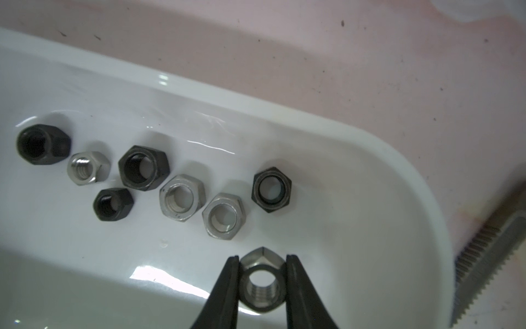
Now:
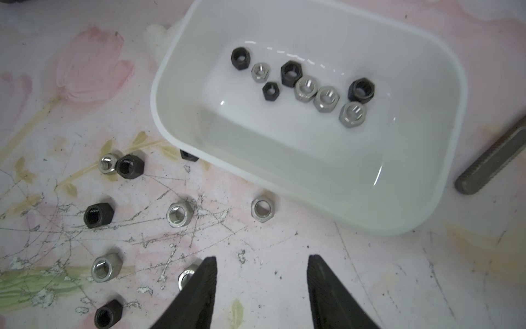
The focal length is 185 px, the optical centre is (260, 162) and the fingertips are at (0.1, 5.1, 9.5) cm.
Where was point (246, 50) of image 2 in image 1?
[49, 131]
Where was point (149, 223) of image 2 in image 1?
out of view
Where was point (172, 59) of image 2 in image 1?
out of view
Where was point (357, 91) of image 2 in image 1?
[265, 188]
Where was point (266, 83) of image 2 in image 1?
[101, 191]
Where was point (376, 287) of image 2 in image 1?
out of view
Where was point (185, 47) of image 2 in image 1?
out of view
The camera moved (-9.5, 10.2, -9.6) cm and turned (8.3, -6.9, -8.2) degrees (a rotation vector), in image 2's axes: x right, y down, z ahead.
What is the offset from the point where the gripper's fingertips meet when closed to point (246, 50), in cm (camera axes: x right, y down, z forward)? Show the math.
In image 1: (49, 131)
Lens distortion: small
Without the rotation = (49, 131) rotated by (-8.3, 6.9, 8.2) degrees = (102, 136)
Shift in x = 102 - 246 = -144 px
Pixels from centre = 102 - 260 = -158 px
Depth = (focal length × move right - pixels from centre × move ahead) / shift = (185 × (-9.5) - (-158) × (-9.6)) / (-144) = (-1757.5 - 1516.8) / (-144) = -3274.3 / (-144) = 22.7 cm
Right of the camera ≈ -1.7 cm
Down from the camera ≈ -12.7 cm
Offset = (right, down, depth) - fingertips = (-1.7, -12.7, 22.7) - (0.1, 5.1, 9.5) = (-1.8, -17.8, 13.2) cm
Between the fingers? no
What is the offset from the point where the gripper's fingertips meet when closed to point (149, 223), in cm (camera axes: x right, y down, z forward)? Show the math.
In image 1: out of view, so can't triangulate
Depth by eye ≈ 20.9 cm
Right of the camera ≈ -12.5 cm
Down from the camera ≈ 6.5 cm
Offset = (right, down, depth) - fingertips = (-12.5, 6.5, 20.9) - (0.1, 5.1, 9.5) = (-12.6, 1.4, 11.4) cm
Between the fingers? no
